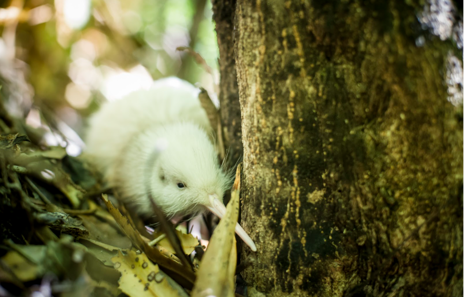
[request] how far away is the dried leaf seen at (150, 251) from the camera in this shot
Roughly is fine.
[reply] About 385 millimetres from the camera.
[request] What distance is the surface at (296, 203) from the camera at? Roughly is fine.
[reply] 369 millimetres or so.
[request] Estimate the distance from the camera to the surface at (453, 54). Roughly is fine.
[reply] 330 millimetres or so.
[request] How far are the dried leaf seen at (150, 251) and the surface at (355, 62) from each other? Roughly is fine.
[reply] They're about 231 millimetres apart.
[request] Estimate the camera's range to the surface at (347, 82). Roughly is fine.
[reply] 346 millimetres from the camera.
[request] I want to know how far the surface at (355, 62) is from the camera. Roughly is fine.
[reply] Roughly 339 millimetres from the viewpoint.
